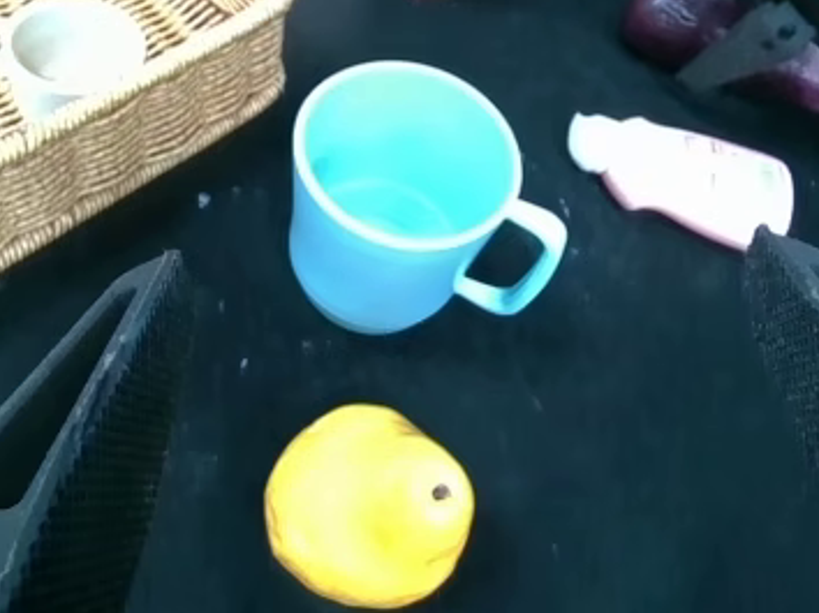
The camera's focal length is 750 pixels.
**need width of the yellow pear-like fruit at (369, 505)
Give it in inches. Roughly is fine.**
Something like 3 in.

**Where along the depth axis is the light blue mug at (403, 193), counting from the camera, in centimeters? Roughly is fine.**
I'd say 33 cm.

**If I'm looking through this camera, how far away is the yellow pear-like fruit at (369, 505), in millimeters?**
233 mm from the camera.

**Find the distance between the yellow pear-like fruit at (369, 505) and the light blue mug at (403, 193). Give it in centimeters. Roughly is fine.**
Straight line: 15 cm.

